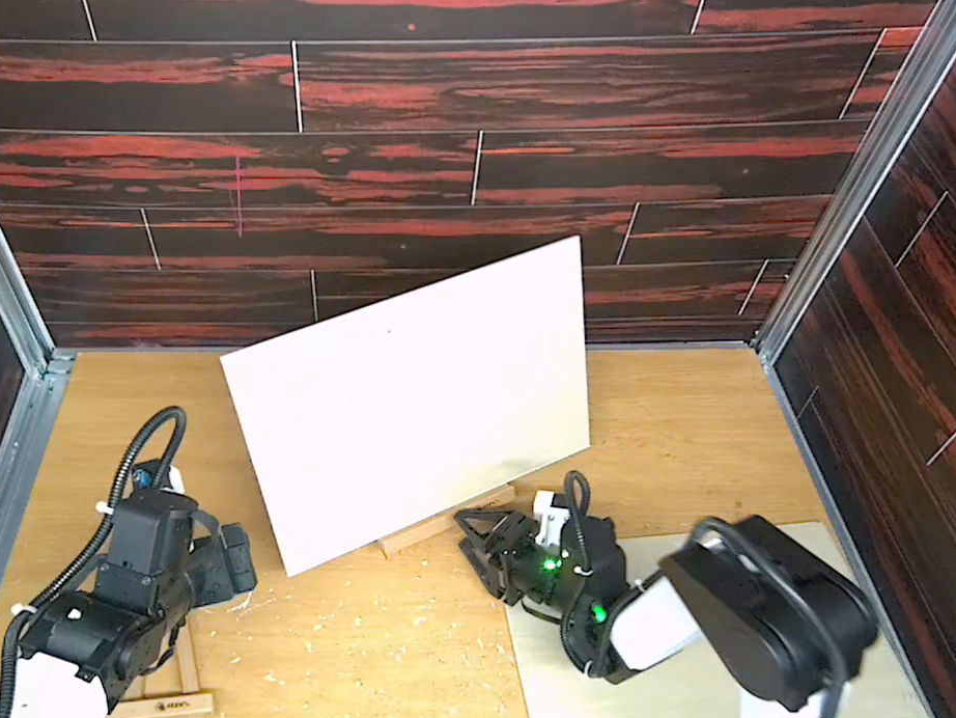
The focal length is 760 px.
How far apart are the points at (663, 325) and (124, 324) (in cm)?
86.8
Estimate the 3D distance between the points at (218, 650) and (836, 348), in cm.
93.7
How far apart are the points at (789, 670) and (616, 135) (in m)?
0.685
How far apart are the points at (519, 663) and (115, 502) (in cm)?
53.2
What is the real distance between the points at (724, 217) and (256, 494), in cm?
74.8
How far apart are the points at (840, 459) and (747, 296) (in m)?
0.280
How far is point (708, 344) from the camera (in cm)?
125.2
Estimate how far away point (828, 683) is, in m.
0.555
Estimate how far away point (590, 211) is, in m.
1.040
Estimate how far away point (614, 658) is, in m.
0.751
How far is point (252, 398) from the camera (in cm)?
79.6
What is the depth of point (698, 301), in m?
1.176
